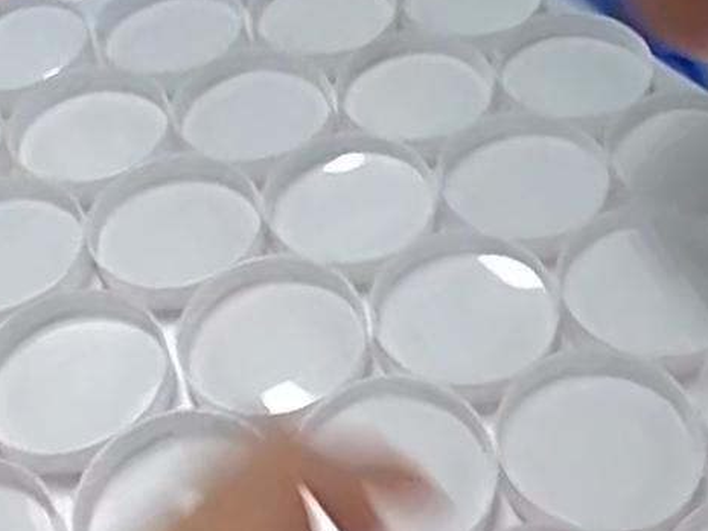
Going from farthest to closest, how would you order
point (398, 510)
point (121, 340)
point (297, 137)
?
point (297, 137), point (121, 340), point (398, 510)

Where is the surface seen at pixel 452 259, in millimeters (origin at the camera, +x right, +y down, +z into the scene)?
(43, -3, 454)

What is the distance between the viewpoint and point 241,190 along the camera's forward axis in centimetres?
49.2

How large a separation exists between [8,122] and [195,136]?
91mm

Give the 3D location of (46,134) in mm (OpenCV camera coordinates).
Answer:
(-159, -68, 553)

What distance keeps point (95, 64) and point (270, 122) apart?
10.6 centimetres

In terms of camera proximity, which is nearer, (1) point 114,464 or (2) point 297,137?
(1) point 114,464

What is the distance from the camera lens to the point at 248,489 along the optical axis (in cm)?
25.2

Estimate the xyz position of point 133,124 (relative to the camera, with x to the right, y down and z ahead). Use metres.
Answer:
(-0.115, -0.074, 0.559)

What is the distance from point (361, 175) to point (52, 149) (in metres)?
0.173

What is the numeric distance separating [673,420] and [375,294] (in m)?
0.132

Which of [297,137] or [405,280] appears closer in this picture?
[405,280]

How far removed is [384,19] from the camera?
0.564 m

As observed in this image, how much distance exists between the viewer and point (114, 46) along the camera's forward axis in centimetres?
56.4

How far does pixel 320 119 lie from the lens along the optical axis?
1.728 ft

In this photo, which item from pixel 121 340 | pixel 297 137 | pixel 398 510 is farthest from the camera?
pixel 297 137

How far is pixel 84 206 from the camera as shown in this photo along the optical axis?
1.603 ft

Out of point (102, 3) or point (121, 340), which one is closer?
point (121, 340)

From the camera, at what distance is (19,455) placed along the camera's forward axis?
0.414 m

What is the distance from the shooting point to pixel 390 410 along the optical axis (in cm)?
41.5

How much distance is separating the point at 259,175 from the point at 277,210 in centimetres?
1.9

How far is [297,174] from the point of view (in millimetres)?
489

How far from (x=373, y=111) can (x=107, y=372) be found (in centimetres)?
20.4
